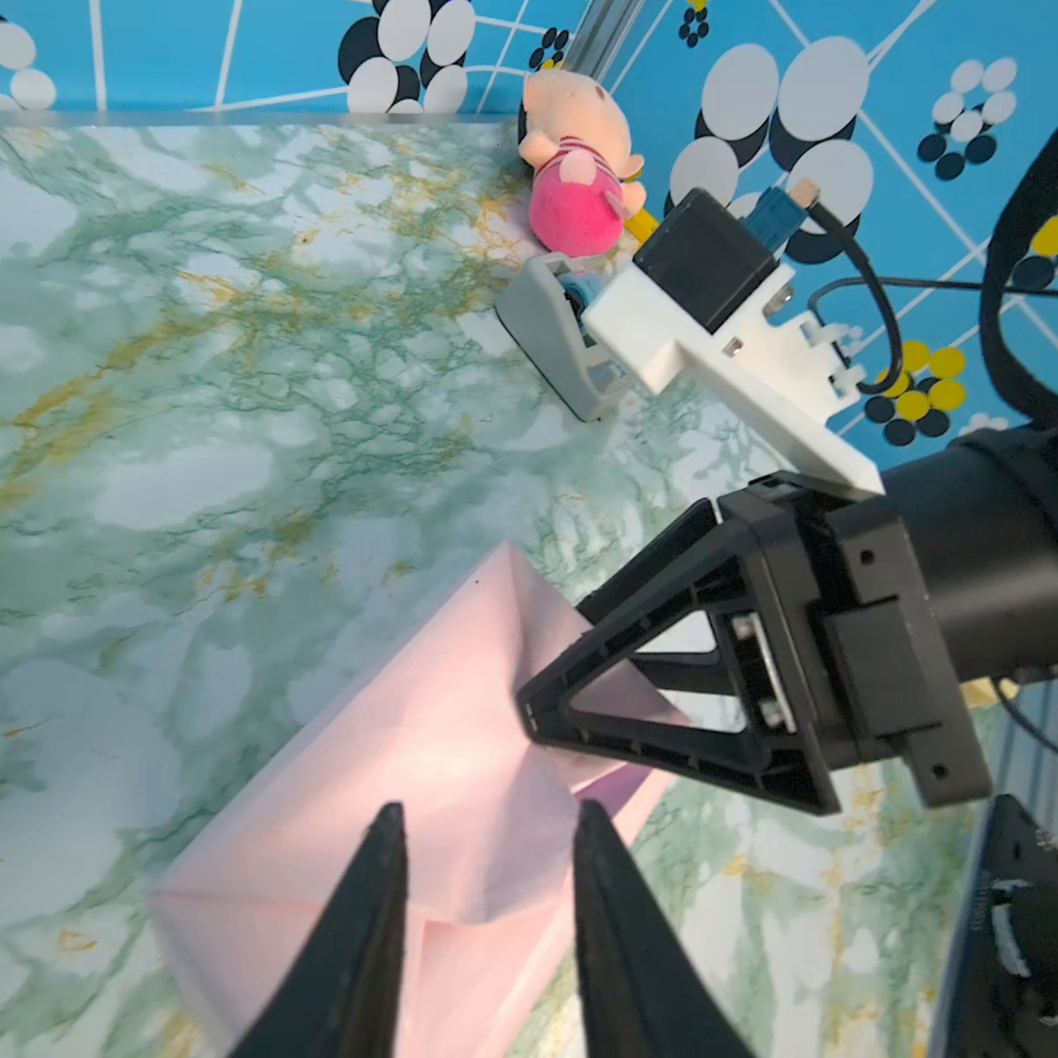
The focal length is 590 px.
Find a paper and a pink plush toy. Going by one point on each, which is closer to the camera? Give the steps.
Paper: pixel (424, 740), depth ≈ 16.0 cm
Pink plush toy: pixel (577, 141), depth ≈ 51.4 cm
Compare the depths: 16.0 < 51.4
Answer: paper
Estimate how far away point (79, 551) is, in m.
0.259
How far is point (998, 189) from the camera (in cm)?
49.8
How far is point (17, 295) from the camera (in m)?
0.301
